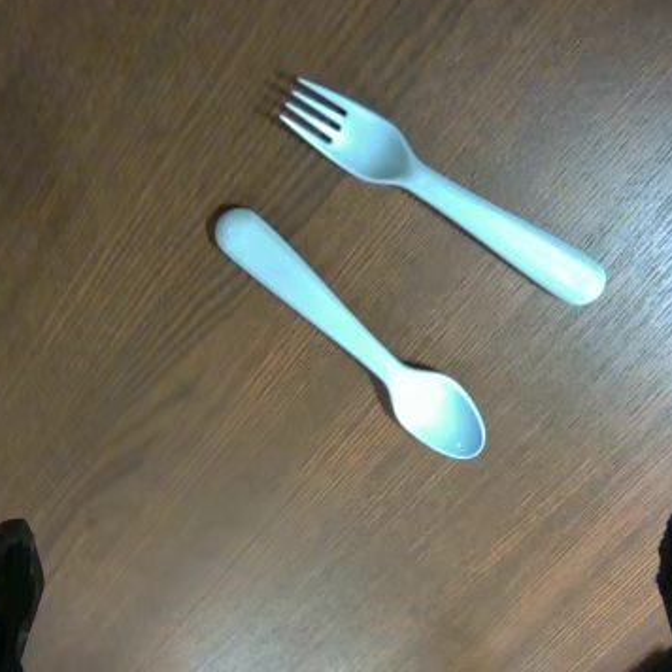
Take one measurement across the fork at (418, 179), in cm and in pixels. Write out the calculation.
Physical size ≈ 16.0 cm
Opposite edges: (290, 94), (595, 297)
Apparent size = √((595 − 290)² + (297 − 94)²) = 366 px
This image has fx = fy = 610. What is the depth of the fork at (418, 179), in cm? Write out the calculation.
Distance = focal length × physical size / apparent size = 610 × 16.0 / 366 = 26.7 cm
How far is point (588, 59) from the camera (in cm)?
24.8
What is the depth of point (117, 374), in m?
0.291
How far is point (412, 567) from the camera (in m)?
0.332
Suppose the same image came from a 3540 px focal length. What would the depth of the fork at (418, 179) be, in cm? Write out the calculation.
Distance = focal length × physical size / apparent size = 3540 × 16.0 / 366 = 154.8 cm
